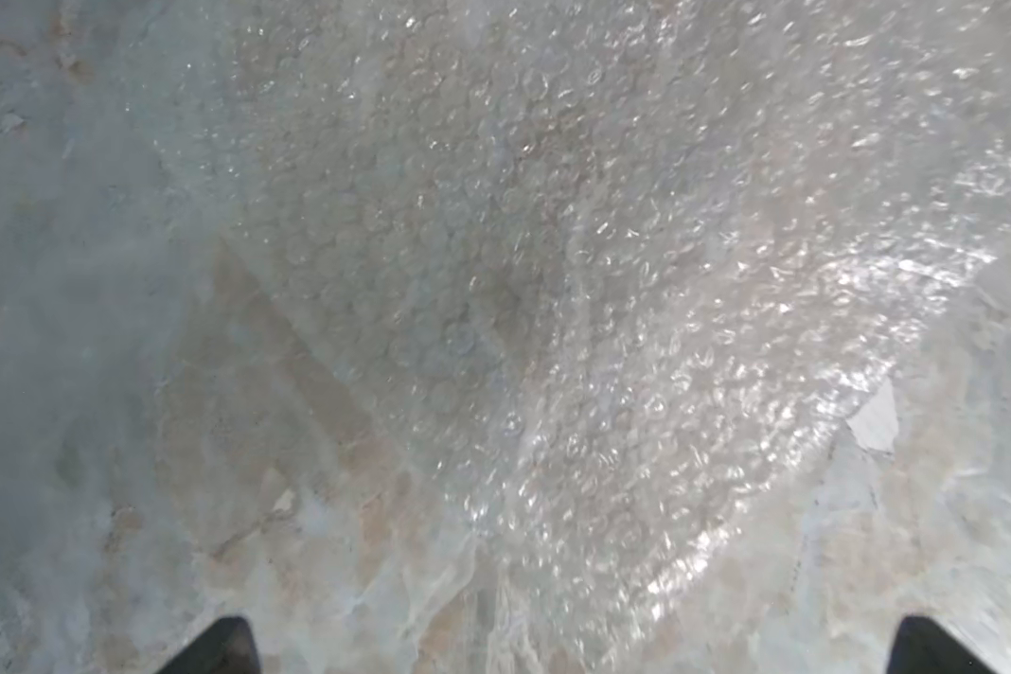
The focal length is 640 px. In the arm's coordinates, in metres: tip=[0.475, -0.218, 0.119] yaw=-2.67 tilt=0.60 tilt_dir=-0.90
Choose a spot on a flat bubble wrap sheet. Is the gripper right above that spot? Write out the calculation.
Flat bubble wrap sheet: at (609, 140)
Where the gripper would land: (619, 489)
Gap right in the picture ≈ -0.001 m
Gap up in the picture ≈ 0.105 m
Picture right, in the arm's axes = (cos(yaw), sin(yaw)) = (cos(-2.67), sin(-2.67)) = (-0.891, -0.454)
Picture up, in the arm's axes = (-sin(yaw), cos(yaw)) = (0.454, -0.891)
Move = gap right * picture right + gap up * picture up = -0.001 * (-0.891, -0.454) + 0.105 * (0.454, -0.891) = (0.049, -0.093) m
New position = tip + move = (0.475, -0.218) + (0.049, -0.093) = (0.524, -0.311) m
Distance to move = sqrt(0.049^2 + (-0.093)^2) = 0.105 m
Lined up (within 0.02 m)? 0.105 >= 0.02, so no
